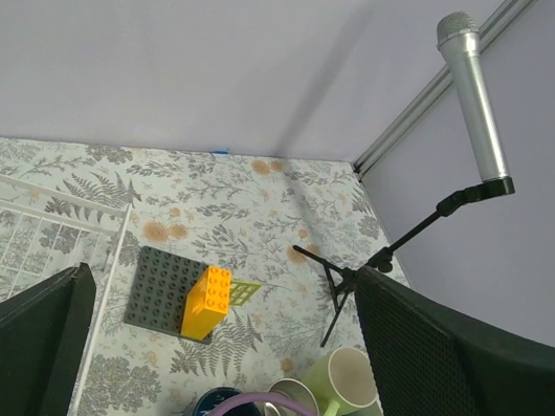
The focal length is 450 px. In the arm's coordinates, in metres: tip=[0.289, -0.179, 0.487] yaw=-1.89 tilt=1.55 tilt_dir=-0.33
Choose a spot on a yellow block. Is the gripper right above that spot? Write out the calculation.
Yellow block: at (205, 311)
Spot straight below the gripper: below the image
Offset right in the image ≈ 0.136 m
Offset up in the image ≈ 0.184 m
Image right, in the arm's axes = (cos(yaw), sin(yaw)) = (cos(-1.89), sin(-1.89)) = (-0.314, -0.949)
Image up, in the arm's axes = (-sin(yaw), cos(yaw)) = (0.949, -0.314)
Move = offset right × image right + offset up × image up = 0.136 × (-0.314, -0.949) + 0.184 × (0.949, -0.314) = (0.132, -0.187) m
Target = tip + move = (0.289, -0.179) + (0.132, -0.187) = (0.421, -0.366) m
Distance to move = √(0.132² + (-0.187)²) = 0.229 m
Lined up (within 0.02 m)? 0.229 ≥ 0.02, so no
